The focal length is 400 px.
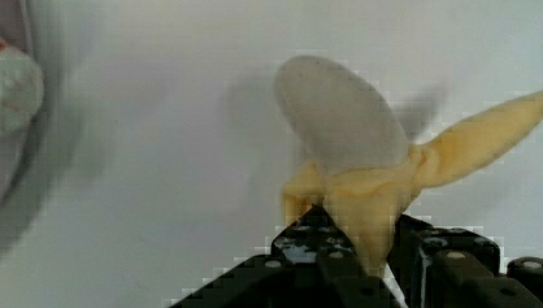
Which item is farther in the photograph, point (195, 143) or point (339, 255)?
point (195, 143)

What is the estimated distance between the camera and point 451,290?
0.364ft

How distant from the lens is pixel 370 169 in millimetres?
156

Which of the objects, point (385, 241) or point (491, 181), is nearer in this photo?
point (385, 241)

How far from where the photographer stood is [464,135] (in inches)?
6.30

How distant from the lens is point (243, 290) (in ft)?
0.313

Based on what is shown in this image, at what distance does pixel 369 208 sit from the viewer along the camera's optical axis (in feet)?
0.478

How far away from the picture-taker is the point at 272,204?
0.639 ft

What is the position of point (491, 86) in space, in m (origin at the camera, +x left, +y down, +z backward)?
(-0.107, -0.033, -0.193)

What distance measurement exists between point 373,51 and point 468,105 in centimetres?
5.3

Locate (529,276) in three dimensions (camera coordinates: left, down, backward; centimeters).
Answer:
(-6.8, 3.2, -10.5)

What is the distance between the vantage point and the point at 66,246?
195 mm

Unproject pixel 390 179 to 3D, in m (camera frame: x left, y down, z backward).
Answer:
(-0.045, 0.010, -0.153)

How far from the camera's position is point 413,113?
7.67 inches

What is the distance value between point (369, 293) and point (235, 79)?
0.129 meters

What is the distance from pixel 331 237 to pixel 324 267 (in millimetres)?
26

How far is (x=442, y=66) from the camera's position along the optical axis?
0.634 ft

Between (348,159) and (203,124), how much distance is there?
72 mm

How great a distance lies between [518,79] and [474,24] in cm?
3.4

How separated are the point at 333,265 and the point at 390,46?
12.8cm

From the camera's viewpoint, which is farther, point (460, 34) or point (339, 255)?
point (460, 34)
